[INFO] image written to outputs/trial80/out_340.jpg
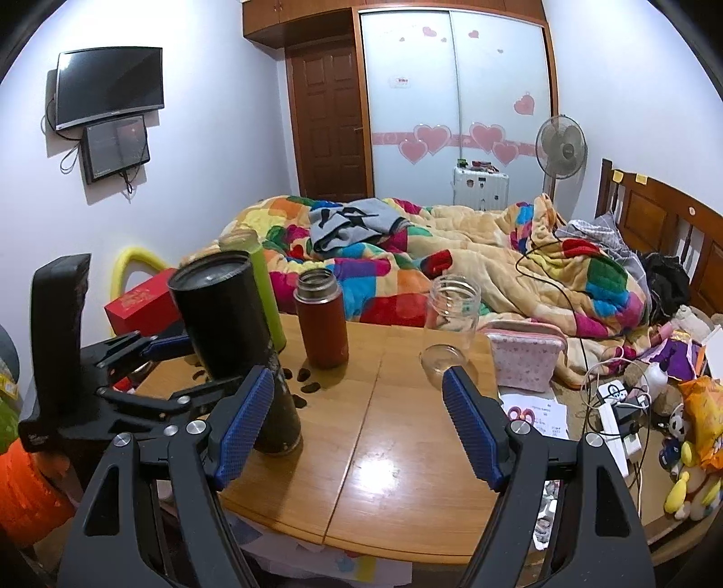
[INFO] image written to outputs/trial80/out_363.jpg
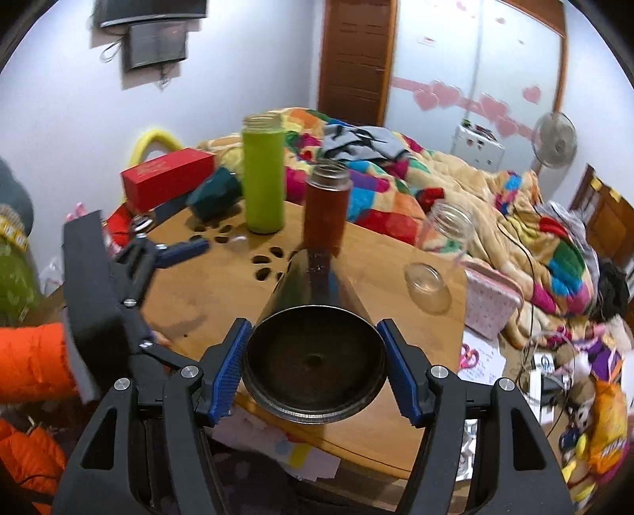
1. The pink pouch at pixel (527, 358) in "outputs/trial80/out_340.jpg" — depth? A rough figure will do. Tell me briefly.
465 millimeters or so.
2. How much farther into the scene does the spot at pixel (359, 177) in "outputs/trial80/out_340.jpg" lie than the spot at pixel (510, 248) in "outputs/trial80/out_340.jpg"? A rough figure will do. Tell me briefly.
1792 millimeters.
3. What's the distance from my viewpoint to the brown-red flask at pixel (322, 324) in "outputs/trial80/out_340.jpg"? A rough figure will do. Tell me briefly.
335 millimeters.
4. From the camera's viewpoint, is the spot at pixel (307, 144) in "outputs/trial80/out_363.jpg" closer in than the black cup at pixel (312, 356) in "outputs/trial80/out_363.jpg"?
No
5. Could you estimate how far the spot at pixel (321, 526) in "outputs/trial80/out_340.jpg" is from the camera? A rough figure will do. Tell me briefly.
190 millimeters.
